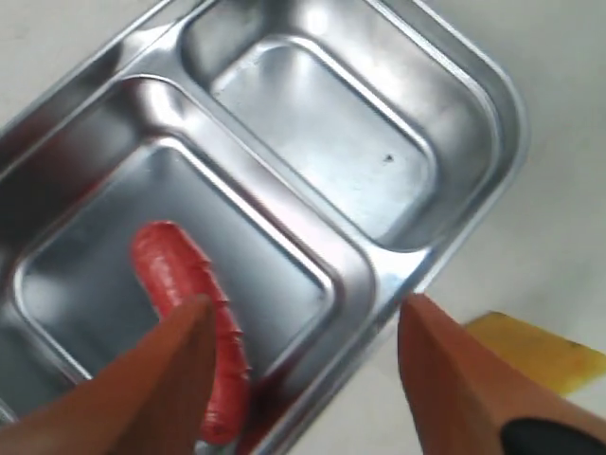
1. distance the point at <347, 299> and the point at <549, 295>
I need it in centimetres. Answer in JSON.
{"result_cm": 11}
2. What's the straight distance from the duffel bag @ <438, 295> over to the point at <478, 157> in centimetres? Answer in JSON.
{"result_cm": null}
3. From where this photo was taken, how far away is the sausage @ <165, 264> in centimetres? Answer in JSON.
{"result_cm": 20}
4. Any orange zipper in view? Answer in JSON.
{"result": false}
